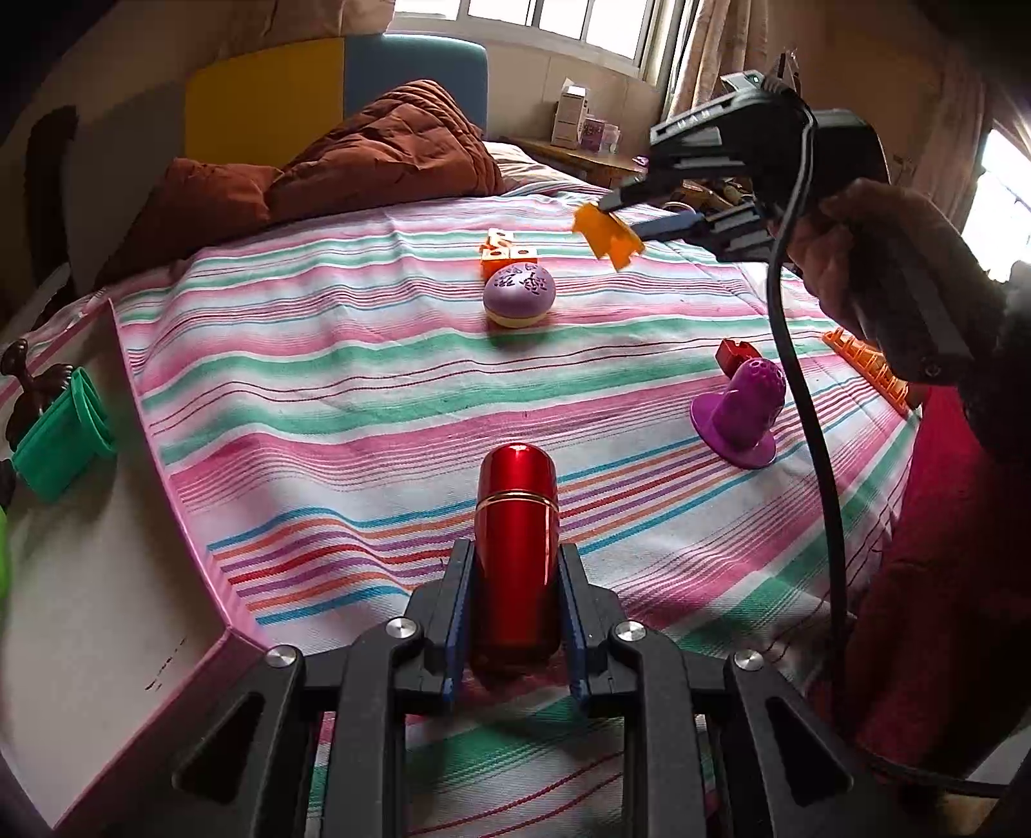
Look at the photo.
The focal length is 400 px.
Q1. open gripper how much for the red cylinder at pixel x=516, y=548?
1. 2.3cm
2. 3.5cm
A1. 1

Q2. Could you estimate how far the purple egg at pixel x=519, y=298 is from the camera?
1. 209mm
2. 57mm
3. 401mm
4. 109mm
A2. 1

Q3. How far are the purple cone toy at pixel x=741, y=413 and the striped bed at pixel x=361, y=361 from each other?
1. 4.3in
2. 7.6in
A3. 2

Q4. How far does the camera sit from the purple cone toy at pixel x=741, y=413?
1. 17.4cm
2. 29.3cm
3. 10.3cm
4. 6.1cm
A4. 1

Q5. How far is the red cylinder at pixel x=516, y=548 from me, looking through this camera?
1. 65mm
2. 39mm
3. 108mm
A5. 3

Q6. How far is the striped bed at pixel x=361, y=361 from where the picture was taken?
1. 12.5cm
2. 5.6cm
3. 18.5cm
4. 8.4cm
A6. 3

